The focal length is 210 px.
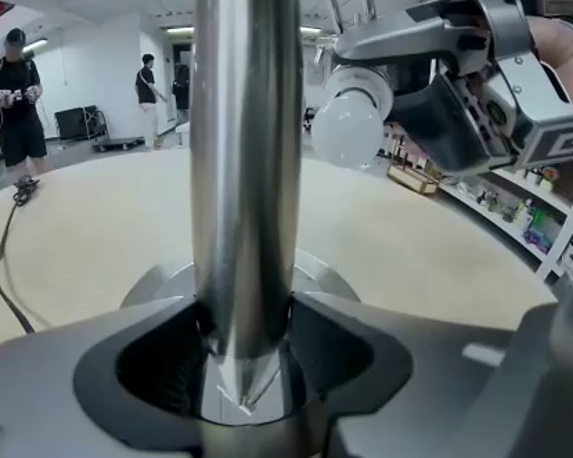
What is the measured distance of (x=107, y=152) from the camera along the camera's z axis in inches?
111.77

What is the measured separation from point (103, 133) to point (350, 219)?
16.636ft

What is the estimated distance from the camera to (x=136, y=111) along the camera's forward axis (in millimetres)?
3097

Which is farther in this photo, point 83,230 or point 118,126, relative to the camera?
point 118,126

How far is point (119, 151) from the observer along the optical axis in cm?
293.8

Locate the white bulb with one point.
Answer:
(352, 116)

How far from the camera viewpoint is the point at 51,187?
25.1 centimetres

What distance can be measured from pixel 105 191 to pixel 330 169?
441 mm

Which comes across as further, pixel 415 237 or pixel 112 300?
pixel 415 237

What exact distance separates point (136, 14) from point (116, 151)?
2.83 metres

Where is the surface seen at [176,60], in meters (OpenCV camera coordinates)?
(-2.732, -4.396, 3.846)

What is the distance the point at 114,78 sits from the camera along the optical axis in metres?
2.56

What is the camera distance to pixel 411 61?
10.7cm

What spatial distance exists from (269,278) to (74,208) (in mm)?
348

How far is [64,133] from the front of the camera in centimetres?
237.0

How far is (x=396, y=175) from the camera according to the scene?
269.4 centimetres

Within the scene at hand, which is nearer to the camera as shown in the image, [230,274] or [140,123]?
[230,274]

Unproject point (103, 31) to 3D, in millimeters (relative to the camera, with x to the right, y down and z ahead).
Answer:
(-3412, -3796, 1917)
